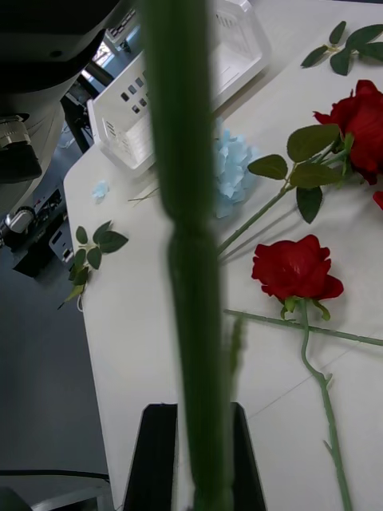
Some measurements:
Compare the depth of the rose stem at pixel (x=334, y=449) and the green stem at pixel (x=242, y=229). Which is farther?
The green stem
If you measured straight from the red rose at pixel (x=363, y=114) to the rose stem at pixel (x=334, y=449) with a ruler, what would you get? Roughly is fine. Don't use digits.
Thirty-two centimetres
I need the width of the red bloom at pixel (x=303, y=268). Roughly is fine. Don't use digits.
Eight centimetres
how far apart the green stem at pixel (x=242, y=229) and the red bloom at pixel (x=303, y=268)
Roughly is fine. Don't use digits.
Thirteen centimetres
